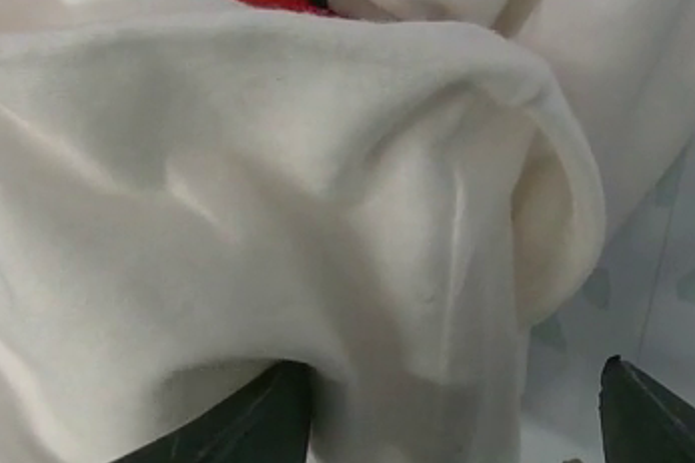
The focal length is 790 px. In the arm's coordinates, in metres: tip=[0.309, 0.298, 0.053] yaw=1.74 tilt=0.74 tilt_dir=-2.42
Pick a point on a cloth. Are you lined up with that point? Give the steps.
Cloth: pixel (113, 173)
Going straight down, the gripper lands at: (453, 381)
Error right in the image: about -0.034 m
Error up in the image: about 0.042 m
Image right, in the arm's axes = (cos(yaw), sin(yaw)) = (cos(1.74), sin(1.74)) = (-0.168, 0.986)
Image up, in the arm's axes = (-sin(yaw), cos(yaw)) = (-0.986, -0.168)
Move = error right * image right + error up * image up = -0.034 * (-0.168, 0.986) + 0.042 * (-0.986, -0.168) = (-0.036, -0.041) m
Target = tip + move = (0.309, 0.298) + (-0.036, -0.041) = (0.273, 0.257) m
Distance to move = sqrt((-0.036)^2 + (-0.041)^2) = 0.055 m
Lined up (within 0.02 m)? 0.055 >= 0.02, so no
